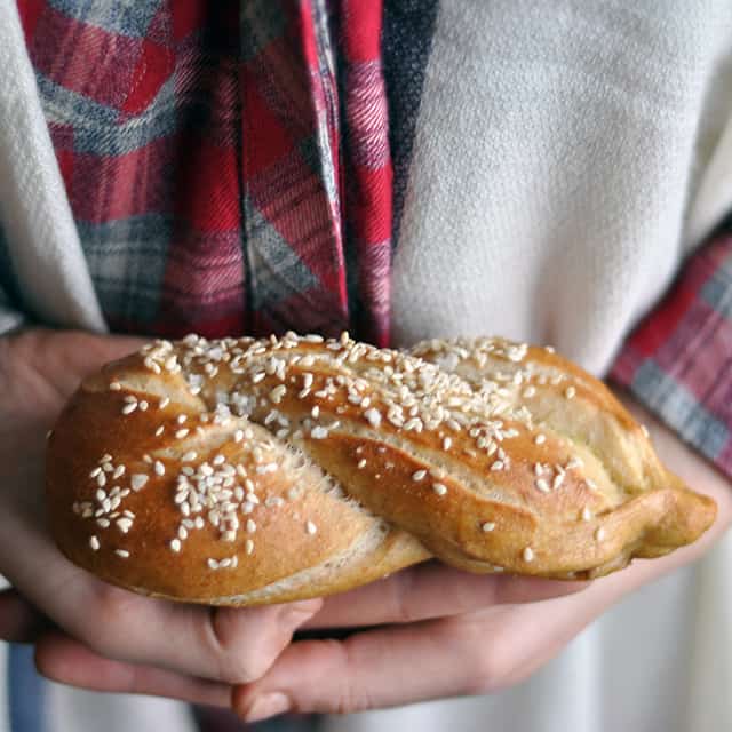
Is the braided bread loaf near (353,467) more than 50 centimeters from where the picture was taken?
No
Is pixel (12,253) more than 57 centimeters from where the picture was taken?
No
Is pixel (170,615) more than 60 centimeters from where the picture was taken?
No
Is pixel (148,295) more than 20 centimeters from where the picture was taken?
Yes
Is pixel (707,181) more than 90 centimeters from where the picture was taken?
No
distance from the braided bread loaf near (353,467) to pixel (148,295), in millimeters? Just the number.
94
